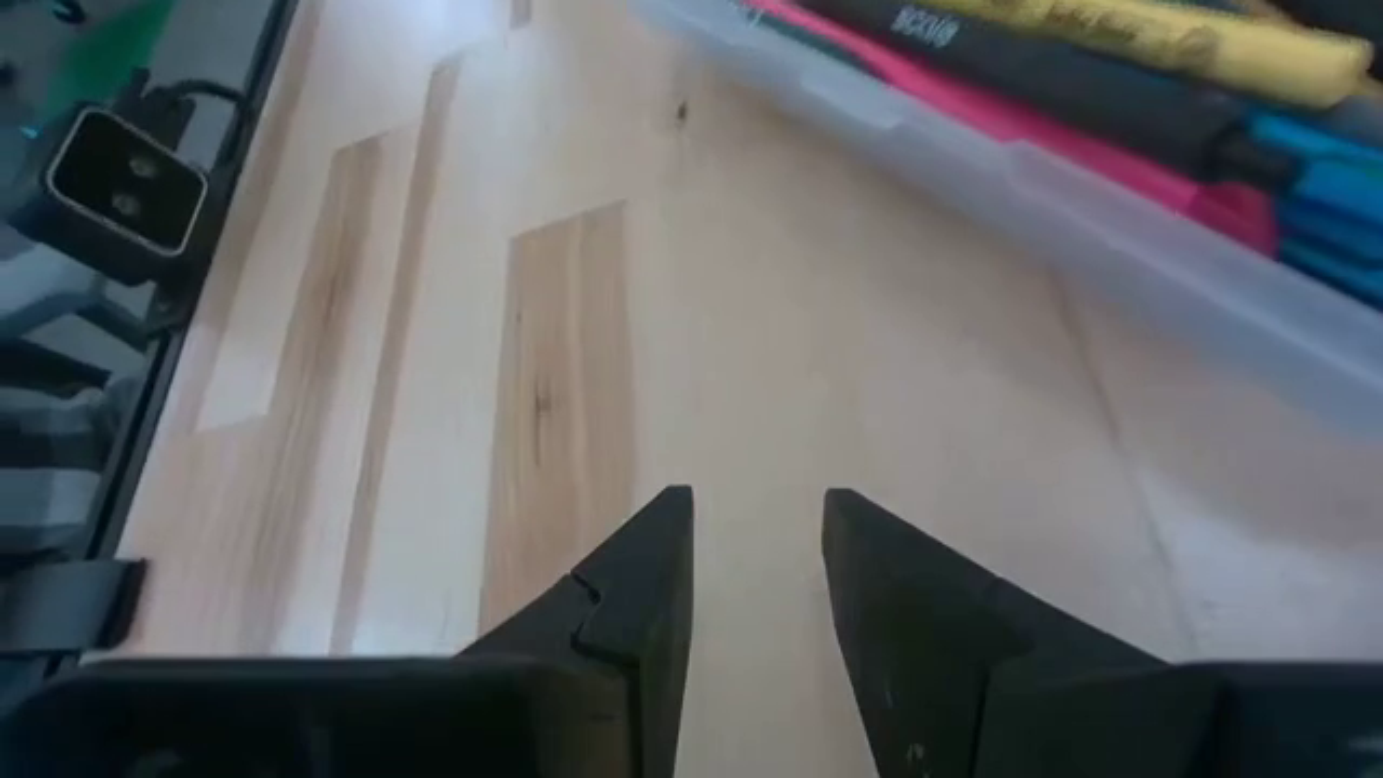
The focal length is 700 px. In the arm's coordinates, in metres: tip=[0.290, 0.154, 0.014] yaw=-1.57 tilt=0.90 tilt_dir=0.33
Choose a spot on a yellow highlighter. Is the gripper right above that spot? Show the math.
Yellow highlighter: at (1299, 65)
Where the gripper would land: (806, 558)
Offset right in the image ≈ 0.088 m
Offset up in the image ≈ 0.059 m
Image right, in the arm's axes = (cos(yaw), sin(yaw)) = (cos(-1.57), sin(-1.57)) = (0.001, -1.000)
Image up, in the arm's axes = (-sin(yaw), cos(yaw)) = (1.000, 0.001)
Move = offset right * image right + offset up * image up = 0.088 * (0.001, -1.000) + 0.059 * (1.000, 0.001) = (0.059, -0.088) m
Goal = tip + move = (0.290, 0.154) + (0.059, -0.088) = (0.349, 0.066) m
Length of the move = sqrt(0.059^2 + (-0.088)^2) = 0.106 m
Lined up (within 0.02 m)? 0.106 >= 0.02, so no
